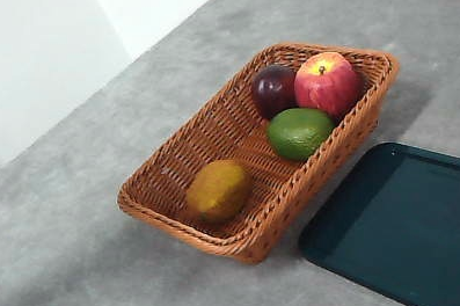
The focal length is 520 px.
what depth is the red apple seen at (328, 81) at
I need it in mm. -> Roughly 534mm from the viewpoint.
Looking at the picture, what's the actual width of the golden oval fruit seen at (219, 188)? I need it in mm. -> 56mm
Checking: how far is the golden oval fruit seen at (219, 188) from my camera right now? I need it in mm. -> 510mm, roughly.
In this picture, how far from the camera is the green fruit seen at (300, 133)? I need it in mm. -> It's roughly 520mm from the lens.
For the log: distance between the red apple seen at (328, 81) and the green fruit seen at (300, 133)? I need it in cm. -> About 6.5cm apart.
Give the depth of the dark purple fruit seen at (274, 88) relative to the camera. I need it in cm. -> That's 57.3cm.
